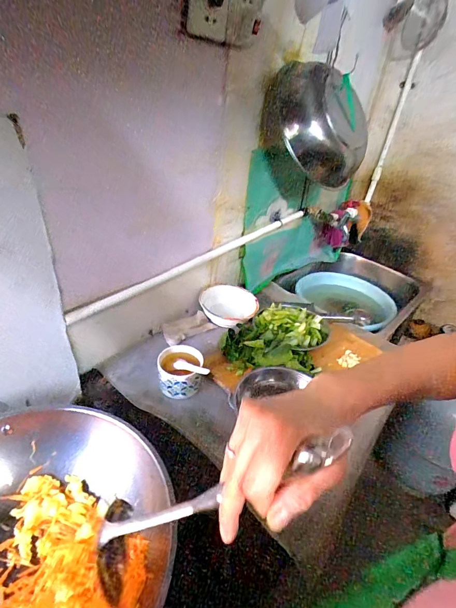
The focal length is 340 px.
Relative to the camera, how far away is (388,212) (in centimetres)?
128.4

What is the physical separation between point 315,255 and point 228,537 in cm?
116.5

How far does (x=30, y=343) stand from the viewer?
1.964 ft

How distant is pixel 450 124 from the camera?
985 mm

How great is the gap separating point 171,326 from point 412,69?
3.734ft

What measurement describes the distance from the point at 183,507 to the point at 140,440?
18.5 cm

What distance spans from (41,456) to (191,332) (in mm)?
436

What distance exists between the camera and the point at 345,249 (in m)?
1.353

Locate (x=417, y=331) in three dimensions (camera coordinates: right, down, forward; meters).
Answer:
(0.724, 0.106, 1.291)

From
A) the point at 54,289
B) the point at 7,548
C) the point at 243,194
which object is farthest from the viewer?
the point at 243,194

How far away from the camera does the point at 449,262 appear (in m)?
1.248

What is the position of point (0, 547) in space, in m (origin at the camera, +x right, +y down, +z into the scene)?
(-0.290, 0.310, 0.431)

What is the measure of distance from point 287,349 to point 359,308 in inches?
25.45

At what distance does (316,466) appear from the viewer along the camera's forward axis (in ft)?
0.785

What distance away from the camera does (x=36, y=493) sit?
0.472 m

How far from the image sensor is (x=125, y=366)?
74.6 centimetres

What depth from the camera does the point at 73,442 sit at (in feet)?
1.712

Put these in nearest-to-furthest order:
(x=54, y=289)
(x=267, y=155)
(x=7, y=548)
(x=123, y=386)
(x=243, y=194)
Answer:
(x=7, y=548), (x=54, y=289), (x=123, y=386), (x=267, y=155), (x=243, y=194)

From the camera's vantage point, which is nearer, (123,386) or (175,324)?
(123,386)

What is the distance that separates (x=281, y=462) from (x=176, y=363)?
460mm

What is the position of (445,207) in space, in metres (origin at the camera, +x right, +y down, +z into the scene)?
(0.765, -0.338, 1.191)

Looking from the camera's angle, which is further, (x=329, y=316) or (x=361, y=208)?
(x=361, y=208)

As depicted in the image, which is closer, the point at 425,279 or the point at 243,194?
the point at 243,194
